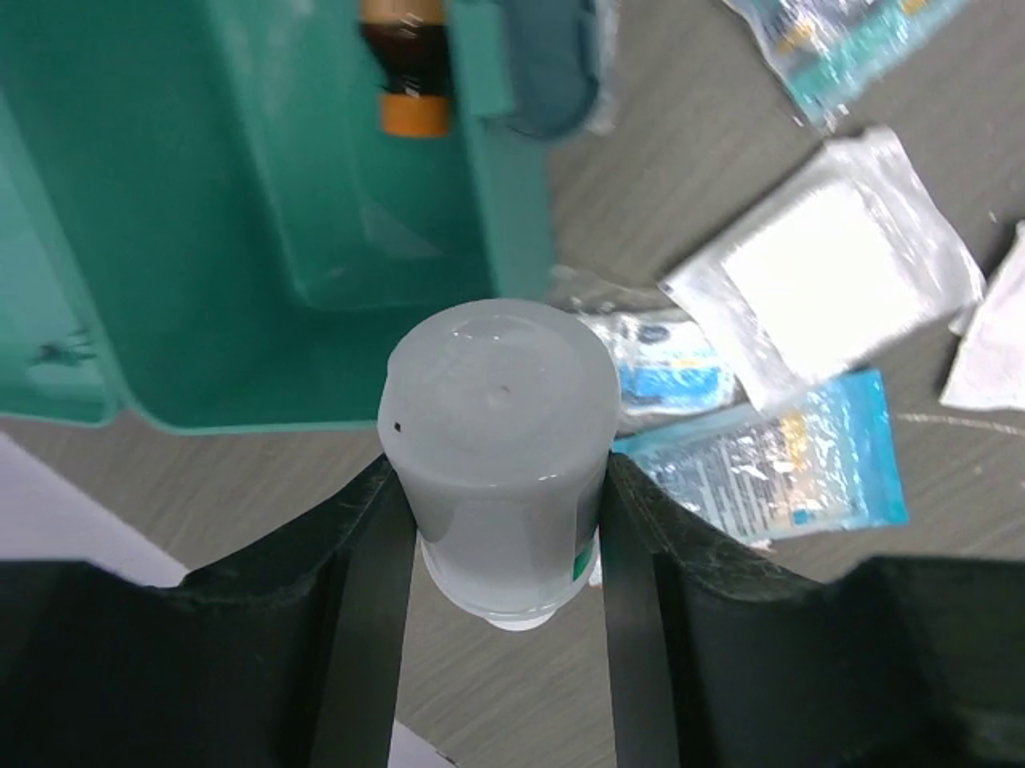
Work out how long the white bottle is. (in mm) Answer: 72
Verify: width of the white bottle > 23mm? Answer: yes
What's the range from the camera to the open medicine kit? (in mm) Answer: 307
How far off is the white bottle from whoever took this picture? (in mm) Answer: 116
